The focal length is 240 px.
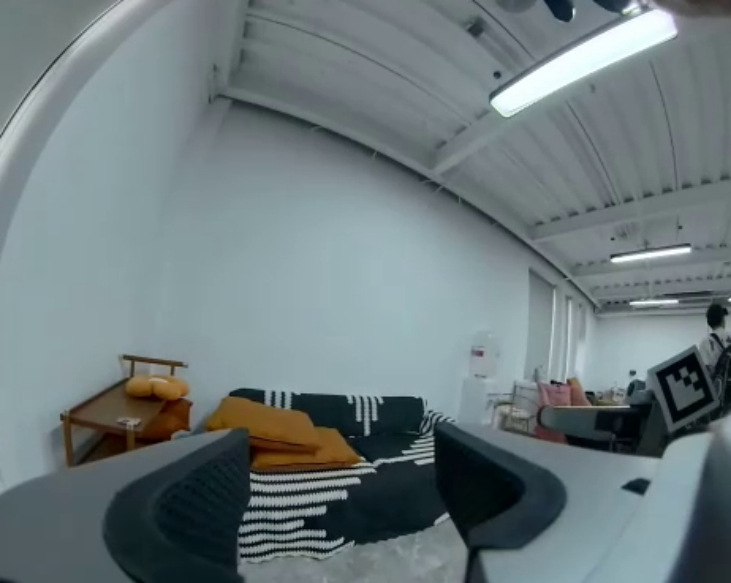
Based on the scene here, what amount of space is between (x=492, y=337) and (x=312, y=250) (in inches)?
74.62

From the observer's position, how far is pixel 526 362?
306.7 centimetres

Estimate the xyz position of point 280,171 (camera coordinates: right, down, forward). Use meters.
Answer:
(-0.610, -0.905, 1.626)

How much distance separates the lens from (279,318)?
149.5 cm

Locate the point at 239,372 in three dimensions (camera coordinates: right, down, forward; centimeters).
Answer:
(-78.7, 50.1, 132.3)

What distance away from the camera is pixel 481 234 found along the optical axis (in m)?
2.691

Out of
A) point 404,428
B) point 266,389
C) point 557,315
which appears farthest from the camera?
point 557,315

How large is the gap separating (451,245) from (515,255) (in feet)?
4.418

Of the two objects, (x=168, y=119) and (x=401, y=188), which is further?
(x=401, y=188)

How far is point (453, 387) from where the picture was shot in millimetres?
2176

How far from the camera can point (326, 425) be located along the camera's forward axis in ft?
4.669

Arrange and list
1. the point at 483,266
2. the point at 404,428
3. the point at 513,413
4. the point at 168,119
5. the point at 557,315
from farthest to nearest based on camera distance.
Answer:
1. the point at 557,315
2. the point at 483,266
3. the point at 513,413
4. the point at 404,428
5. the point at 168,119

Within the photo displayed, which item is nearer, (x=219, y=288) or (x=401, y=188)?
(x=219, y=288)

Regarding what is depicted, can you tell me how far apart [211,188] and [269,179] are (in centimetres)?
41.6

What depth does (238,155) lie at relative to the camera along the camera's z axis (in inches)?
58.30

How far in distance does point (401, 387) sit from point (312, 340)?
33.91 inches

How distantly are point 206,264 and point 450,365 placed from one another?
219.7cm

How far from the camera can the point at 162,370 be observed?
991mm

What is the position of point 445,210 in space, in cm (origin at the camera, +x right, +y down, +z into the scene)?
(83.7, -84.9, 242.3)

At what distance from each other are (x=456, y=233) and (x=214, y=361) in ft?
8.093

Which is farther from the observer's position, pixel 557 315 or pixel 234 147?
pixel 557 315

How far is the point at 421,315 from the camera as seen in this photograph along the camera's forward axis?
2.075m

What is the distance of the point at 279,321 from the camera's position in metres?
1.492
